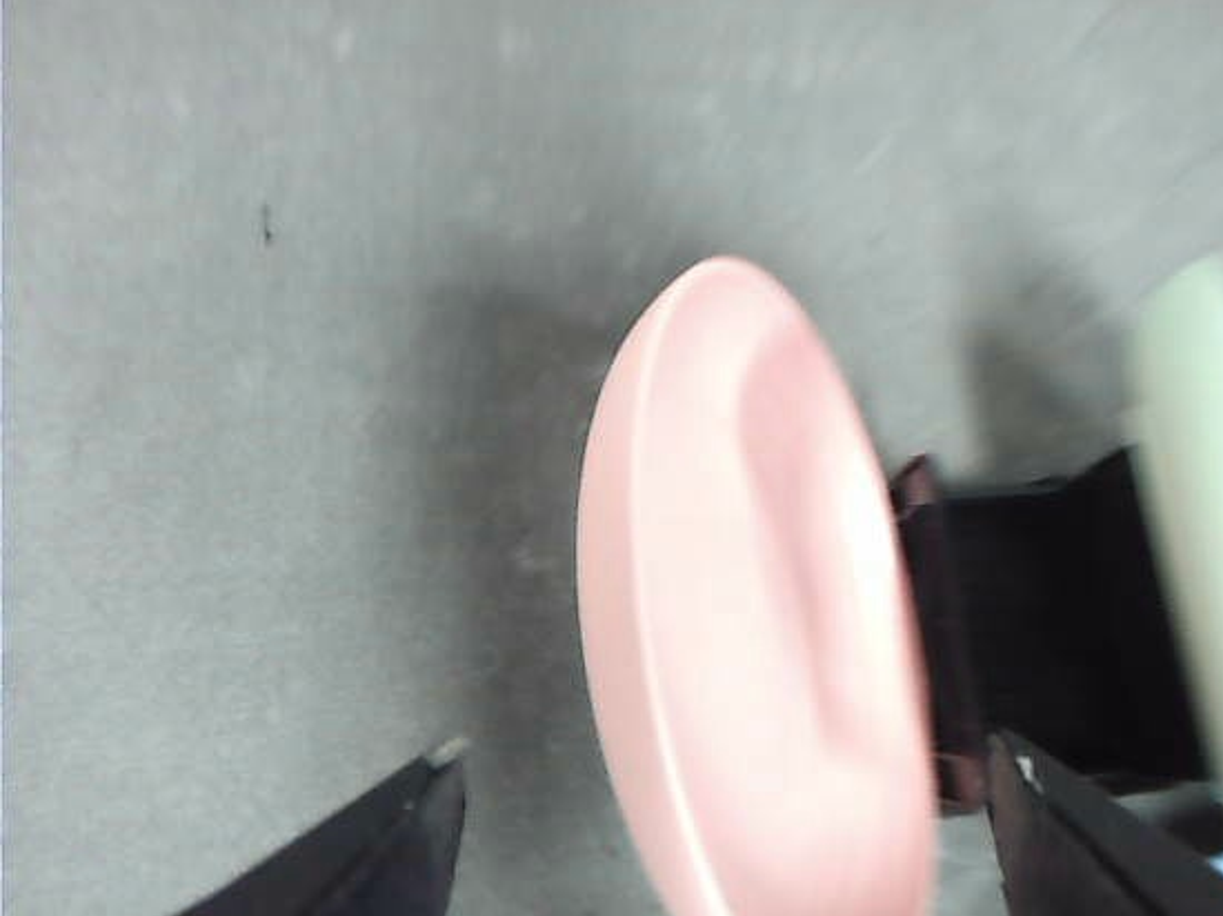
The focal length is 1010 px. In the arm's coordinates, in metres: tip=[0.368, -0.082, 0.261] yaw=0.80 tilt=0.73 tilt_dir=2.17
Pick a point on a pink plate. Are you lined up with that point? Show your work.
Pink plate: pixel (757, 636)
Going straight down, the gripper lands at: (668, 815)
Offset right in the image ≈ 0.036 m
Offset up in the image ≈ 0.058 m
Image right, in the arm's axes = (cos(yaw), sin(yaw)) = (cos(0.80), sin(0.80)) = (0.697, 0.717)
Image up, in the arm's axes = (-sin(yaw), cos(yaw)) = (-0.717, 0.697)
Move = offset right · image right + offset up · image up = 0.036 · (0.697, 0.717) + 0.058 · (-0.717, 0.697) = (-0.016, 0.066) m
Target = tip + move = (0.368, -0.082) + (-0.016, 0.066) = (0.352, -0.016) m
Distance to move = √((-0.016)² + 0.066²) = 0.068 m
Lined up (within 0.02 m)? 0.068 ≥ 0.02, so no
